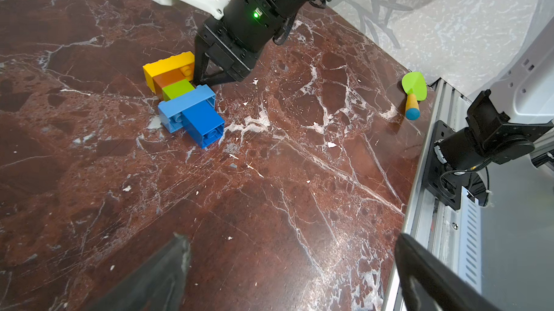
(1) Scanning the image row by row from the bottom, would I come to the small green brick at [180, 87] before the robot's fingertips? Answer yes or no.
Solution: no
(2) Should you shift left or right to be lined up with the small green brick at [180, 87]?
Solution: left
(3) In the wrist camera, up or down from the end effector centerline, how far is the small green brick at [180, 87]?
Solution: up 16 mm
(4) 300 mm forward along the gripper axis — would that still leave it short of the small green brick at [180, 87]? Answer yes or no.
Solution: no
